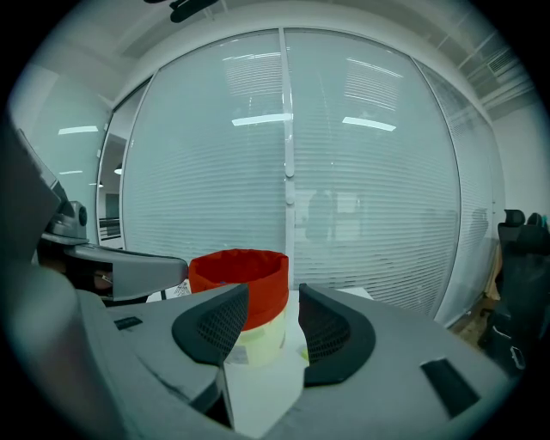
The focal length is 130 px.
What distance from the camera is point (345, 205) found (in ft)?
1.418

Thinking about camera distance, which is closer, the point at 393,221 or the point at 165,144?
the point at 393,221

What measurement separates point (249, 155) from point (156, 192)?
0.510 meters

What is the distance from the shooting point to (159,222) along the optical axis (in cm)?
51.8

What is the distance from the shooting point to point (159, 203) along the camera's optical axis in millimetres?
511

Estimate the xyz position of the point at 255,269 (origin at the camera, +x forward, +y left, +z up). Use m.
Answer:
(0.296, 0.047, -0.117)

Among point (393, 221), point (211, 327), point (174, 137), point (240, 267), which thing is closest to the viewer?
point (211, 327)

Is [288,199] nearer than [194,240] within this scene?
Yes

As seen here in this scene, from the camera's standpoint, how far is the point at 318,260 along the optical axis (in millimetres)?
458

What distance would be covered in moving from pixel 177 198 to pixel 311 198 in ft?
1.861

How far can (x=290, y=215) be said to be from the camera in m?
0.443

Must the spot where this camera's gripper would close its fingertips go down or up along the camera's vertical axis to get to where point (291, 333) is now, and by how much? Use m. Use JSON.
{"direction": "down", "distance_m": 0.211}

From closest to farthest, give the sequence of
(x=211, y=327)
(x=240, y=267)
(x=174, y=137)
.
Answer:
1. (x=211, y=327)
2. (x=240, y=267)
3. (x=174, y=137)

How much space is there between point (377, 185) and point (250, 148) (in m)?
0.506

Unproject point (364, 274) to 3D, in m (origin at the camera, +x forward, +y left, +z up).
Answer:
(0.445, -0.364, -0.221)

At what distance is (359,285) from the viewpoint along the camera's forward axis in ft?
1.471

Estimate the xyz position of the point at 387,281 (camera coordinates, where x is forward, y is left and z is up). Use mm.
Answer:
(438, -495, -271)

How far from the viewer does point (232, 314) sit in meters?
0.081

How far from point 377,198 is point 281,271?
18.73 inches

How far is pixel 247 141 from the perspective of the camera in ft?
1.477

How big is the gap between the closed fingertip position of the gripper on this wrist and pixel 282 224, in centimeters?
35.7

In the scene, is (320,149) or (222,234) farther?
(222,234)

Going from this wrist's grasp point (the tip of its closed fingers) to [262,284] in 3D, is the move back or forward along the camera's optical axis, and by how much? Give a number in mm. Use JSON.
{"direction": "forward", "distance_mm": 43}

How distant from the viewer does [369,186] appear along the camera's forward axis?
417 millimetres

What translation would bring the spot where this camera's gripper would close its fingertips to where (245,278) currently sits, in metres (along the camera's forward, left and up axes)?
(0.188, 0.066, -0.089)

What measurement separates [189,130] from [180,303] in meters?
0.715

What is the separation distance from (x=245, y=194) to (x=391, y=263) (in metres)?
0.668
